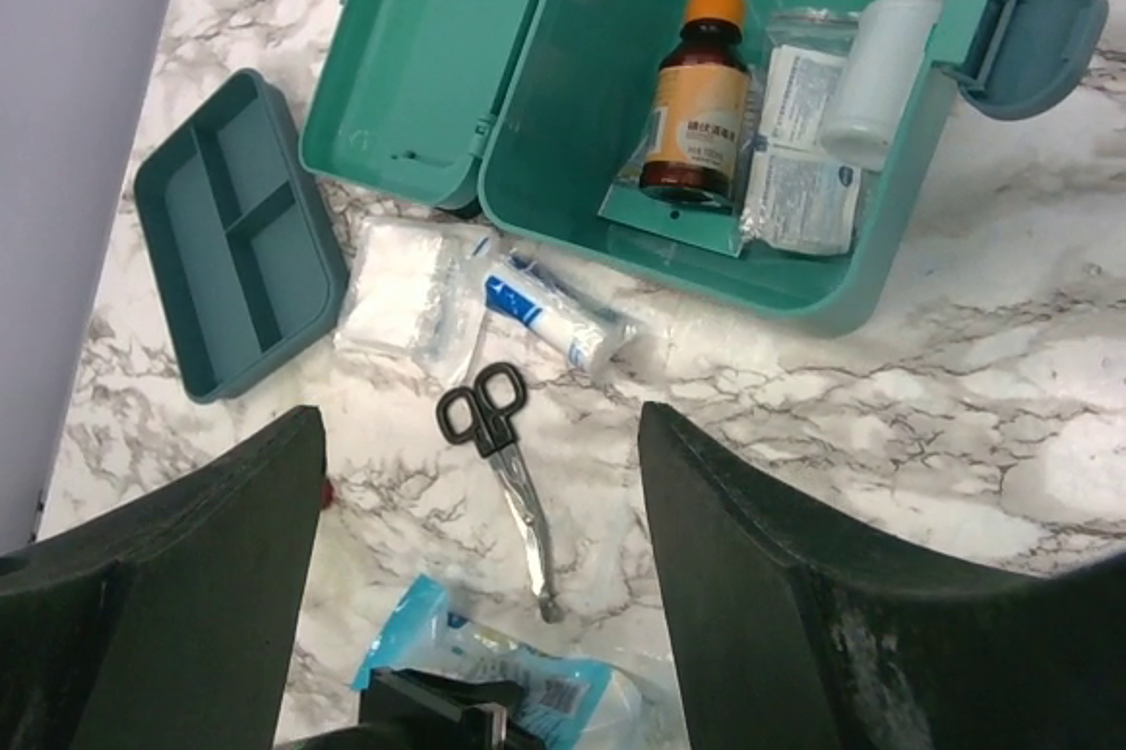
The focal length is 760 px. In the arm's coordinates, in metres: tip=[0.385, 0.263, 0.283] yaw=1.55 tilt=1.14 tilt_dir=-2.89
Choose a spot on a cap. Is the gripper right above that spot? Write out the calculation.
Cap: at (723, 4)
Spot straight below the gripper: (767, 445)
Error right in the image ≈ 0.007 m (measured parallel to the ground, though from here the point appears left of the landing spot)
Error up in the image ≈ 0.206 m
Image right, in the arm's axes = (cos(yaw), sin(yaw)) = (cos(1.55), sin(1.55)) = (0.021, 1.000)
Image up, in the arm's axes = (-sin(yaw), cos(yaw)) = (-1.000, 0.021)
Move = error right × image right + error up × image up = 0.007 × (0.021, 1.000) + 0.206 × (-1.000, 0.021) = (-0.206, 0.011) m
New position = tip + move = (0.385, 0.263) + (-0.206, 0.011) = (0.179, 0.274) m
Distance to move = √((-0.206)² + 0.011²) = 0.206 m
Lined up (within 0.02 m)? 0.206 ≥ 0.02, so no
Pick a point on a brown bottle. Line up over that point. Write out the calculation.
Brown bottle: at (702, 84)
Spot straight below the gripper: (767, 445)
Error right in the image ≈ -0.004 m
Error up in the image ≈ 0.164 m
Image right, in the arm's axes = (cos(yaw), sin(yaw)) = (cos(1.55), sin(1.55)) = (0.021, 1.000)
Image up, in the arm's axes = (-sin(yaw), cos(yaw)) = (-1.000, 0.021)
Move = error right × image right + error up × image up = -0.004 × (0.021, 1.000) + 0.164 × (-1.000, 0.021) = (-0.164, -0.001) m
New position = tip + move = (0.385, 0.263) + (-0.164, -0.001) = (0.221, 0.262) m
Distance to move = √((-0.164)² + (-0.001)²) = 0.164 m
Already lined up (within 0.02 m)? 0.164 ≥ 0.02, so no
